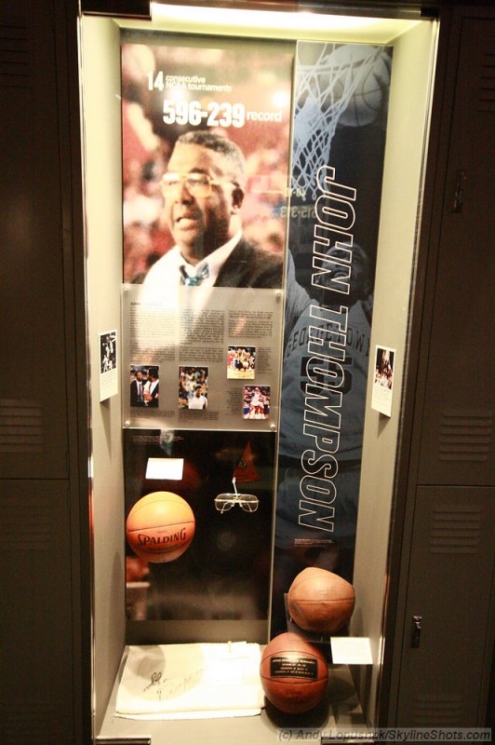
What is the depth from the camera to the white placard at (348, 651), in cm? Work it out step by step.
Edge pixels: (331, 651), (371, 651)
Actual size parallel to the image plane: about 16.4 cm
Size in pixels = 371 - 331 = 40 px
Focal length: about 520 px
Depth = focal length * actual size / size in pixels = 520 * 16.4 / 40 = 213.2 cm
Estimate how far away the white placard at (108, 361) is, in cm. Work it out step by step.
Edge pixels: (108, 331), (108, 399)
Actual size parallel to the image plane: about 27.4 cm
Size in pixels = 399 - 331 = 68 px
Depth = focal length * actual size / size in pixels = 520 * 27.4 / 68 = 209.5 cm
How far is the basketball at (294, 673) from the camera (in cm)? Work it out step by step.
Edge pixels: (292, 632), (292, 715)
Actual size parallel to the image plane: about 32.6 cm
Size in pixels = 715 - 632 = 83 px
Depth = focal length * actual size / size in pixels = 520 * 32.6 / 83 = 204.2 cm
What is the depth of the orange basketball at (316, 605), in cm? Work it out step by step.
Edge pixels: (286, 601), (355, 601)
Actual size parallel to the image plane: about 28.3 cm
Size in pixels = 355 - 286 = 69 px
Depth = focal length * actual size / size in pixels = 520 * 28.3 / 69 = 213.3 cm
